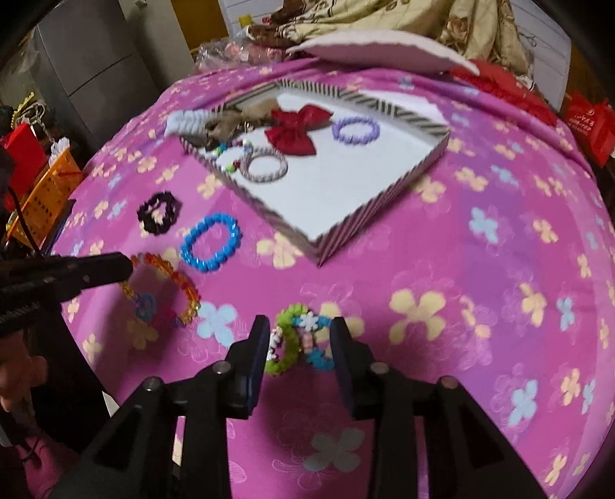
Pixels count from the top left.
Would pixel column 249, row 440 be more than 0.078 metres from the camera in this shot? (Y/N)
Y

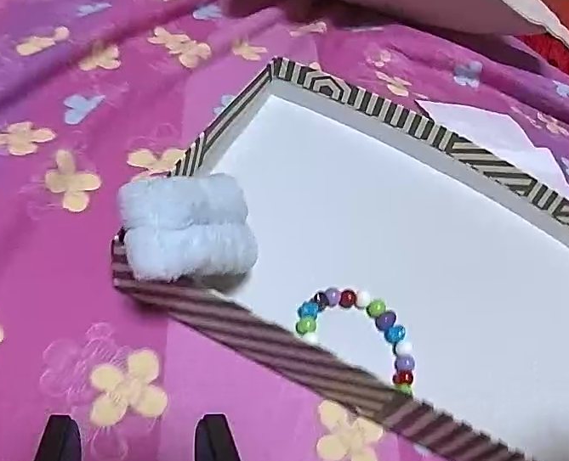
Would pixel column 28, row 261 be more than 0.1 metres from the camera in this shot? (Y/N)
Y

